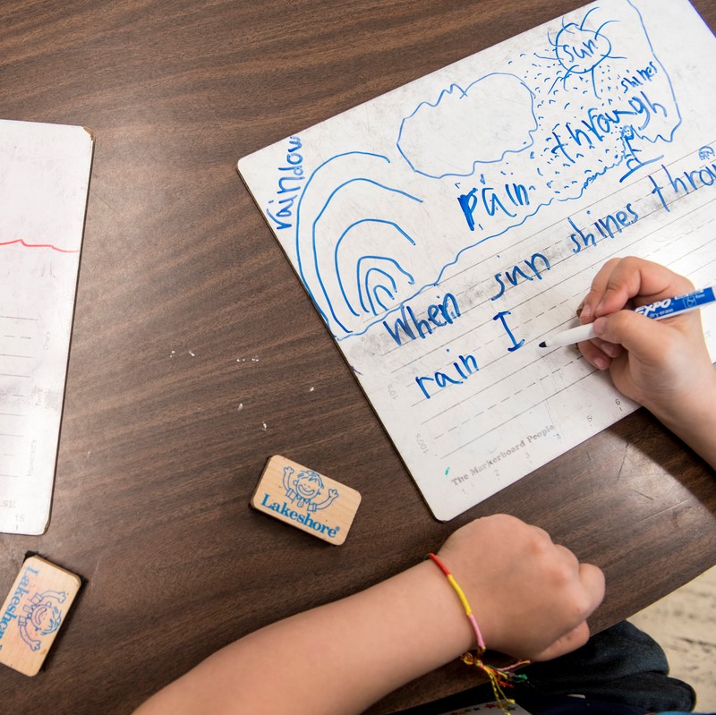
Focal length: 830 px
What is the true length of the colorful friendship bracelet at (477, 658), not its size in pixels? Roughly is fine.
84 millimetres

